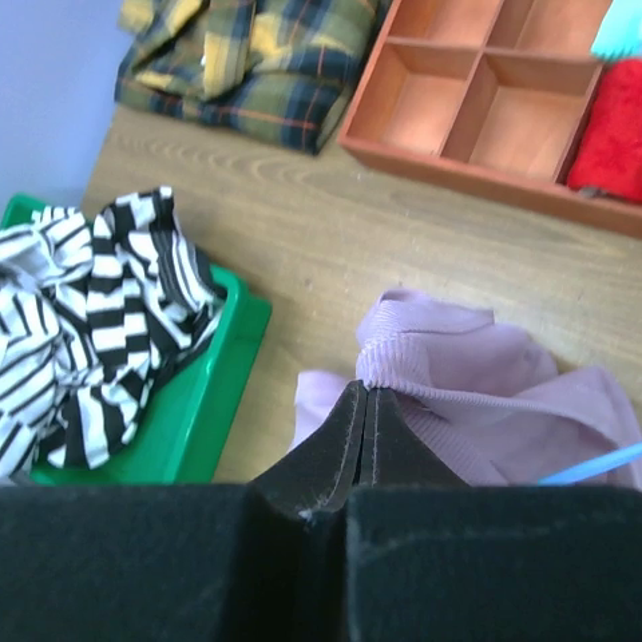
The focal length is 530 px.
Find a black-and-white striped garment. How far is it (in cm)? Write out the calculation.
Position in the image: (83, 317)
Edges: (65, 208), (109, 457)
Apparent size = sqrt((109 - 65)^2 + (457 - 208)^2) = 253 px
True size ≈ 24.1 cm
Distance = focal length * true size / apparent size = 530 * 24.1 / 253 = 50.5 cm
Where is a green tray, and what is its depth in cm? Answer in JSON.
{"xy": [193, 454], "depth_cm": 42.6}
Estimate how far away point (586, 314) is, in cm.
35.2
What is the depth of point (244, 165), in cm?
51.2
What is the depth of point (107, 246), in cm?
47.2
